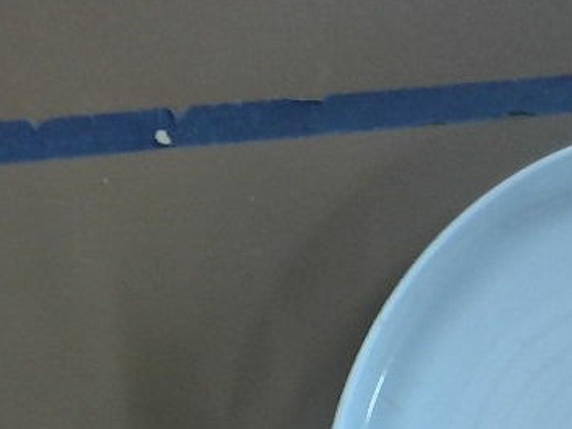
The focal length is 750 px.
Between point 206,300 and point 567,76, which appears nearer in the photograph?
point 206,300

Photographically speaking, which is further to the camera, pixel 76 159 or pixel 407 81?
pixel 407 81

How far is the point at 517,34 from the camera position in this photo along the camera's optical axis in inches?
7.72

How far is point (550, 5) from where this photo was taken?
199 mm

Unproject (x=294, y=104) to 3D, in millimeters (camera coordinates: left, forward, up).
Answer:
(-2, 181, 26)

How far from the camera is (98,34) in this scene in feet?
0.559

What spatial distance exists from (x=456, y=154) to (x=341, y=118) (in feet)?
0.099

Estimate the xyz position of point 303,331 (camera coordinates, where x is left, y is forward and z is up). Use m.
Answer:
(-0.004, 0.177, -0.028)

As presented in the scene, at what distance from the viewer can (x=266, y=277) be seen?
0.176m

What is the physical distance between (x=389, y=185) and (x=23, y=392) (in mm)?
98

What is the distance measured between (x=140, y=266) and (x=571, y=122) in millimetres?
114

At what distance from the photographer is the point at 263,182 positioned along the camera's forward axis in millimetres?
177

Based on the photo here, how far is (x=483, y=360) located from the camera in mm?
184

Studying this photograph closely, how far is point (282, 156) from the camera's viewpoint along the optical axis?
17.9 cm

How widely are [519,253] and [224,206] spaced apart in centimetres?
7.3

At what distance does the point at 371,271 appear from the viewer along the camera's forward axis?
7.16 inches

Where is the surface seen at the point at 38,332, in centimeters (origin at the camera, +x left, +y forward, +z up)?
(5.5, 16.2, -2.6)

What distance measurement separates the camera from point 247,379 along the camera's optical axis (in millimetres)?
173

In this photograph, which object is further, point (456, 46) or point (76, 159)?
point (456, 46)

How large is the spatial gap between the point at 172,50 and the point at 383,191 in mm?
60

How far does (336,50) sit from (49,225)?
3.11 inches
